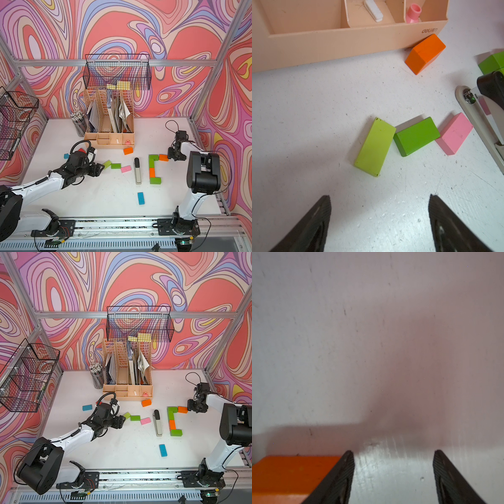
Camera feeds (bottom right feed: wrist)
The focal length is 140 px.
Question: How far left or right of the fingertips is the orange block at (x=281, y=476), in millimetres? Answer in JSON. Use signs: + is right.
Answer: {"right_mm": -70}

